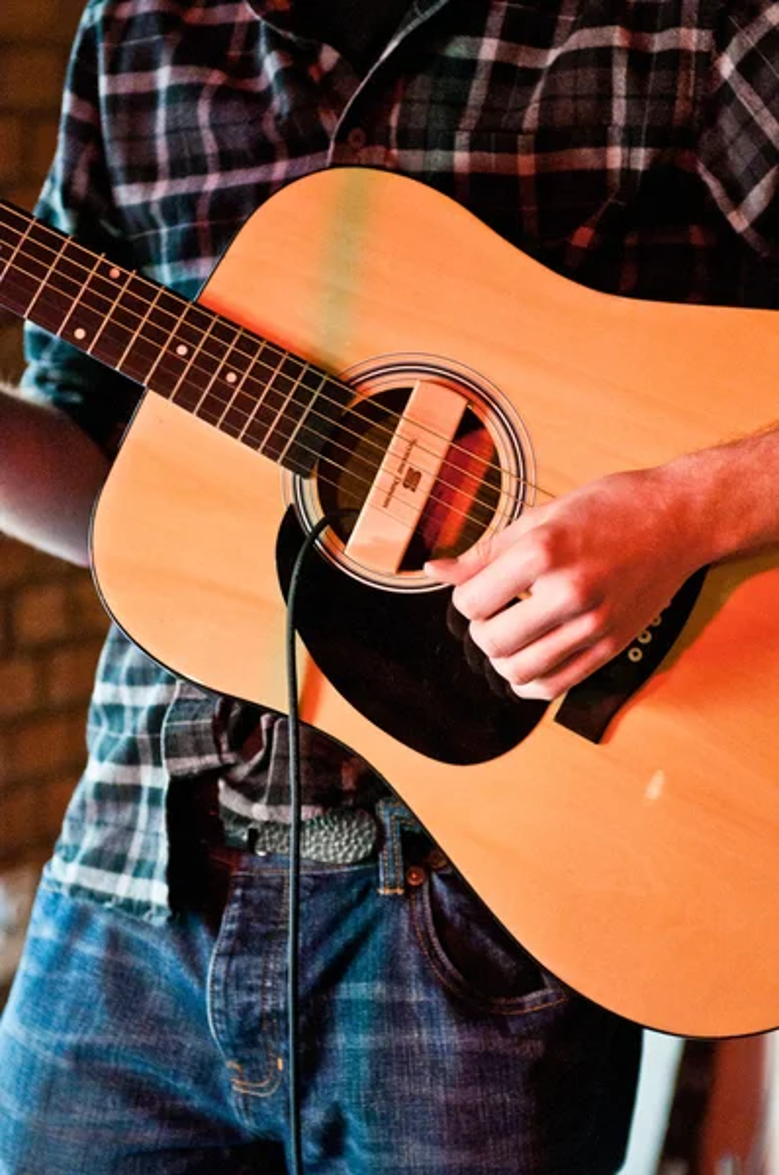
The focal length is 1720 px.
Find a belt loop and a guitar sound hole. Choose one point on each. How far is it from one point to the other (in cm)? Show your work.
Belt loop: at (394, 845), depth ~ 96.1 cm
Guitar sound hole: at (447, 494), depth ~ 91.8 cm
Offset in the image plane ~ 19.6 cm
Depth offset = 96.1 - 91.8 = 4.3 cm
Total distance = sqrt(offset in the image plane**2 + depth offset**2) = sqrt(19.6**2 + 4.3**2) = 20.1 cm
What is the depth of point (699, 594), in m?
0.894
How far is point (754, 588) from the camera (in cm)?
89.1
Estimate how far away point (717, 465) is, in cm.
87.5
